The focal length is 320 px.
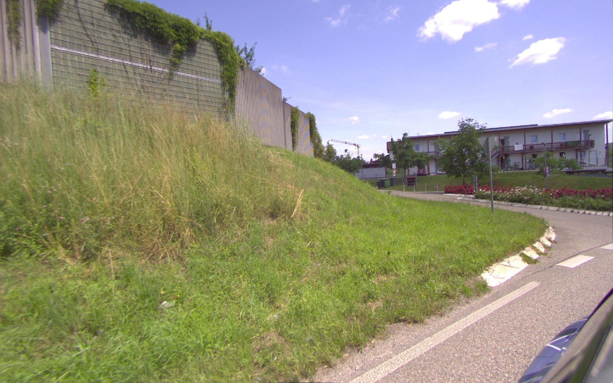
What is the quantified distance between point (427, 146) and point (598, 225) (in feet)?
152

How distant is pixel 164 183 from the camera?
186 inches

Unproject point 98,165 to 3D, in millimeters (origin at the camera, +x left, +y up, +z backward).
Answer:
(2948, 309, -4592)

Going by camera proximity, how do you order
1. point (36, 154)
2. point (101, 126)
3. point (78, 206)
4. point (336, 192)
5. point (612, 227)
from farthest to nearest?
point (612, 227) > point (336, 192) > point (101, 126) > point (36, 154) > point (78, 206)

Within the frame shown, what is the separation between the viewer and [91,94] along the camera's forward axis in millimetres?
6121

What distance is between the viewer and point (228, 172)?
20.4 feet

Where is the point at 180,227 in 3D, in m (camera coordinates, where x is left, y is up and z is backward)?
(1.72, -0.54, -4.48)

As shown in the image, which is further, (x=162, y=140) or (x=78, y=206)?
(x=162, y=140)

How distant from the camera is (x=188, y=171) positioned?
5557mm

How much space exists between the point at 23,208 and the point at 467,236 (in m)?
7.61

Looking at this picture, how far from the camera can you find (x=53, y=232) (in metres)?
3.61

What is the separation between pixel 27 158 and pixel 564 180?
3673 centimetres

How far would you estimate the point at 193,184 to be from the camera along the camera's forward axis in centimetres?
533

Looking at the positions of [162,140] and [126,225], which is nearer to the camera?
[126,225]

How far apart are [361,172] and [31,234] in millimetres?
50126

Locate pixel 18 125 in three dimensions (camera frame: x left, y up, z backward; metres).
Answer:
(4.34, 0.92, -4.85)

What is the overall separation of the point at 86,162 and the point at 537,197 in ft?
78.5

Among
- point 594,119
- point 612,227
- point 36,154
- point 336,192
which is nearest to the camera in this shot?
point 36,154

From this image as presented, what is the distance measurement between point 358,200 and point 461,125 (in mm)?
29503

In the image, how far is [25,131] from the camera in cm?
441

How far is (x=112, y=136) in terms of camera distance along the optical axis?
5488mm

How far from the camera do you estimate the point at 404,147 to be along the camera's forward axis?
1771 inches
